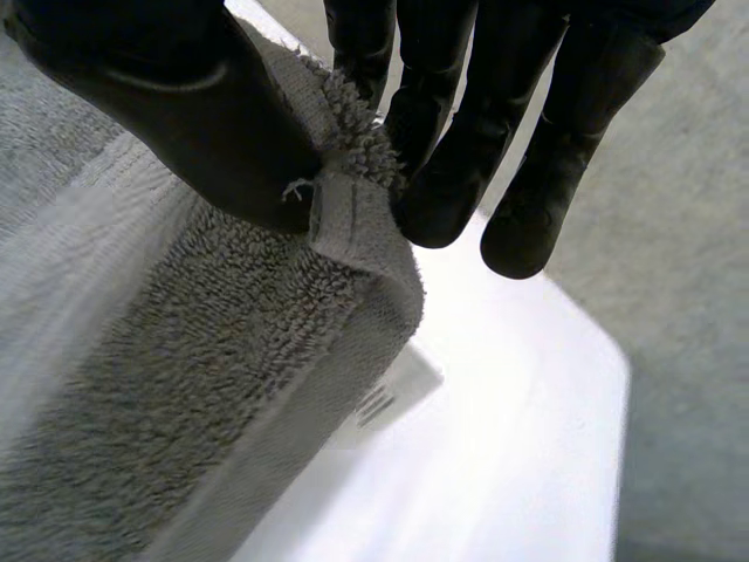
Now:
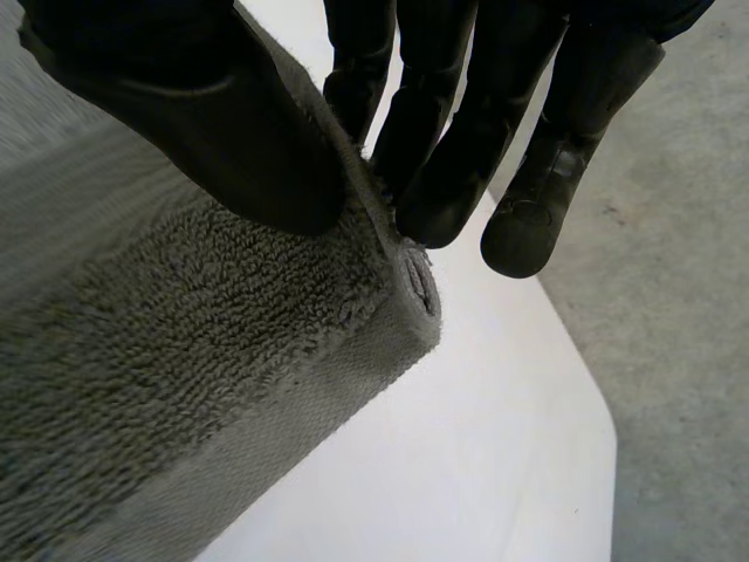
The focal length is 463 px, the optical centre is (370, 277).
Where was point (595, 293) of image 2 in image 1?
[576, 257]
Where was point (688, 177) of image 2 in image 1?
[614, 150]
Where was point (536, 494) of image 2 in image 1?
[539, 419]
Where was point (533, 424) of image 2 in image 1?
[532, 372]
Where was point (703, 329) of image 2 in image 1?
[670, 262]
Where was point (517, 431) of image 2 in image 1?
[517, 379]
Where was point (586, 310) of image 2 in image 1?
[575, 273]
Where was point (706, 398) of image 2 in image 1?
[692, 317]
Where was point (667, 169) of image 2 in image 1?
[596, 148]
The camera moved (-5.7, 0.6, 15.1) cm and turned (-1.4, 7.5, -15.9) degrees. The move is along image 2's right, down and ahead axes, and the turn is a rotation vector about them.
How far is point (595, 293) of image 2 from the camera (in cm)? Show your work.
Match in image 1: (576, 257)
Lens distortion: small
With the camera's turn undone = (576, 257) rotated by (1.4, -7.5, 15.9) degrees = (507, 293)
Disparity in x = 507 - 595 = -88 px
Pixels from centre = 507 - 370 = 137 px
Depth = (focal length · move right - pixels from centre · move ahead) / disparity = (463 · (-5.7) - 137 · 15.1) / (-88) = (-2639.1 - 2068.7) / (-88) = -4707.8 / (-88) = 53.5 cm
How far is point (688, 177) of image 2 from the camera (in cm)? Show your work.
Match in image 1: (614, 150)
Lens distortion: small
With the camera's turn undone = (614, 150) rotated by (1.4, -7.5, 15.9) degrees = (568, 206)
Disparity in x = 568 - 688 = -120 px
Pixels from centre = 568 - 370 = 198 px
Depth = (focal length · move right - pixels from centre · move ahead) / disparity = (463 · (-5.7) - 198 · 15.1) / (-120) = (-2639.1 - 2989.8) / (-120) = -5628.9 / (-120) = 46.9 cm
